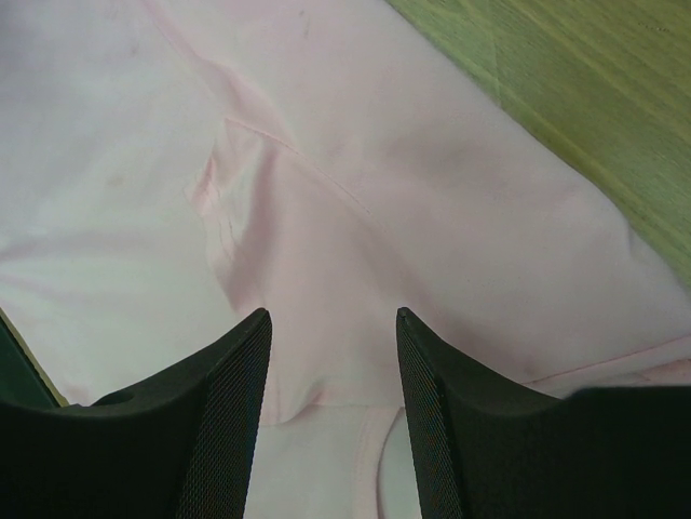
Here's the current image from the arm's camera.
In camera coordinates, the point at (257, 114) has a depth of 22.3 centimeters.
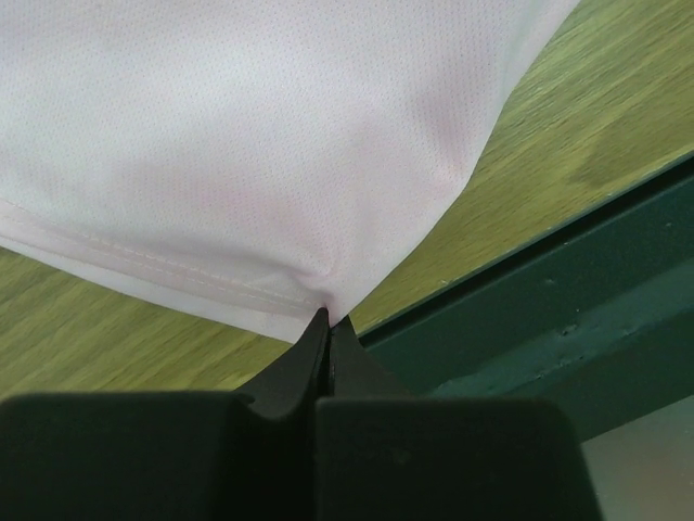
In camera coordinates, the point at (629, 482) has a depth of 25.3 centimeters.
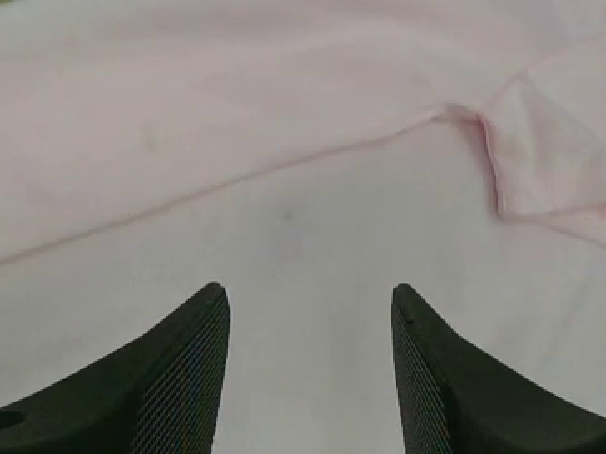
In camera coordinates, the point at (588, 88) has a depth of 29.4 centimeters.
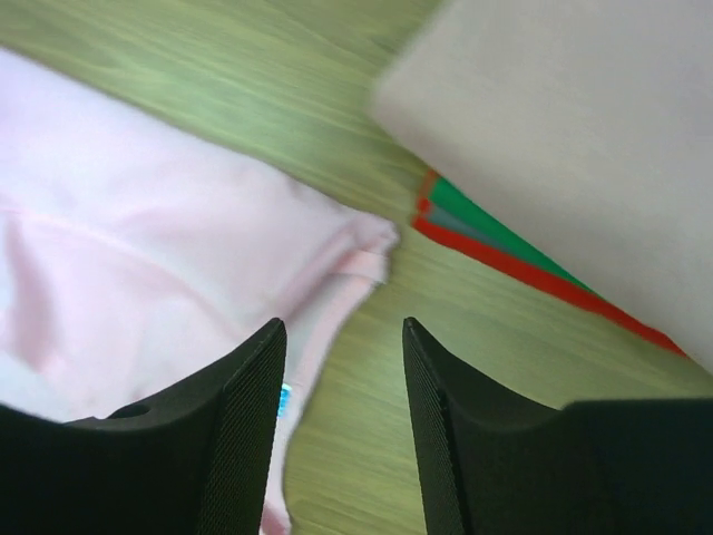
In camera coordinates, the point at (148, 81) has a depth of 23.3 centimeters.
